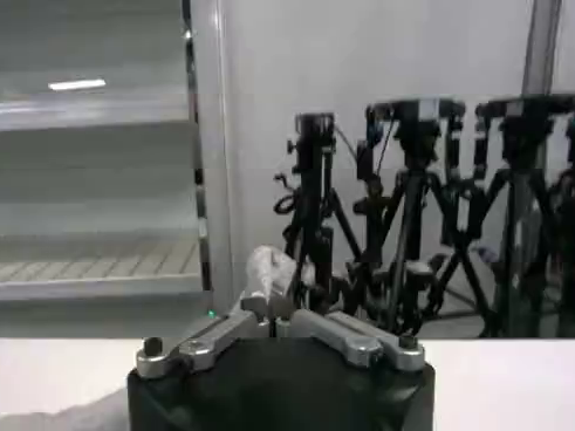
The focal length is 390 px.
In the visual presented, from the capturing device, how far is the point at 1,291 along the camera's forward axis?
792mm

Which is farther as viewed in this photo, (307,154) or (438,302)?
(438,302)

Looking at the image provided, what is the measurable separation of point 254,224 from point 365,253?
481 mm

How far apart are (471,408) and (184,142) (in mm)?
990

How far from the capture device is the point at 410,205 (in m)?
0.979

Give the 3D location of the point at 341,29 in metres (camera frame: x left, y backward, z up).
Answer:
(-0.179, -1.331, 0.625)

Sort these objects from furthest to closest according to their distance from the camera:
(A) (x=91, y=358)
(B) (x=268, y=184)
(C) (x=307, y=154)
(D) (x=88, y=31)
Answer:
1. (B) (x=268, y=184)
2. (D) (x=88, y=31)
3. (C) (x=307, y=154)
4. (A) (x=91, y=358)

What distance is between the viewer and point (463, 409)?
0.347 meters

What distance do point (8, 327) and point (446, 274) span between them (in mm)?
1388

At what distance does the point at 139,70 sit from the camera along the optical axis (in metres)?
1.117

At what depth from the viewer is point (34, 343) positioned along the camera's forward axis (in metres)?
0.452

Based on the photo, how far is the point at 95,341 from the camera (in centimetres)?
45.8

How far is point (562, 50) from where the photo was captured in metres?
1.408

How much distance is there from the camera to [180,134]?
1.126 meters

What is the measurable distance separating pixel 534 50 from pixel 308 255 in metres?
1.167

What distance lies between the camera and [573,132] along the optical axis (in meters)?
0.883

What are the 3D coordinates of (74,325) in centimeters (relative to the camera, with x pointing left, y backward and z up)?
(70.1, -121.4, -35.9)

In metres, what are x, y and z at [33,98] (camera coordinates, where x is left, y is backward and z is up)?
(0.759, -1.102, 0.348)

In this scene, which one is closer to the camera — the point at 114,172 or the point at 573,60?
the point at 114,172

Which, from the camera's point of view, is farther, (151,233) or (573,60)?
(573,60)

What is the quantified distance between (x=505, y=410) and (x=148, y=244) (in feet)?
3.001

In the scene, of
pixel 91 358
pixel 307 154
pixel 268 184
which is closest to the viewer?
pixel 91 358

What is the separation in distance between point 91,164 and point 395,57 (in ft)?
3.479
